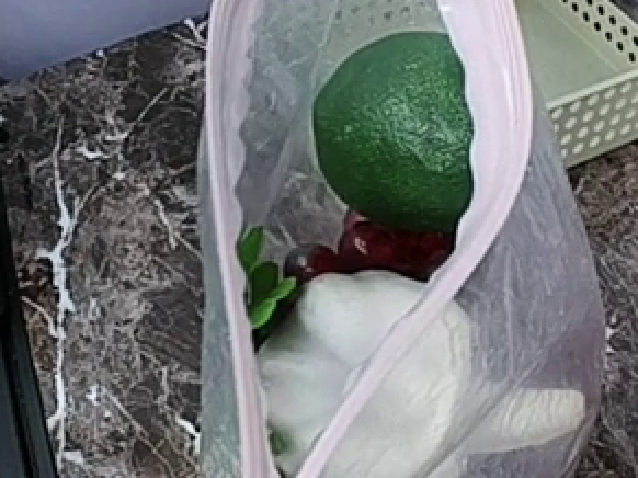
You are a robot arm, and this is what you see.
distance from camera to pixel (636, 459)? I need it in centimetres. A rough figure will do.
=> ~38cm.
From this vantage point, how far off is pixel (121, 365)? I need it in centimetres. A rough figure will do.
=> ~44cm.
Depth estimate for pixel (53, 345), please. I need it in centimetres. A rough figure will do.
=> ~45cm.
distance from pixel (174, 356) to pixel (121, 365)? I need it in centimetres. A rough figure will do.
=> ~3cm.
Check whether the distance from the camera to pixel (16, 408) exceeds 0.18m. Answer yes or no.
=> Yes.
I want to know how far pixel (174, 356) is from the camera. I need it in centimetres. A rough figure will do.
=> ~44cm.
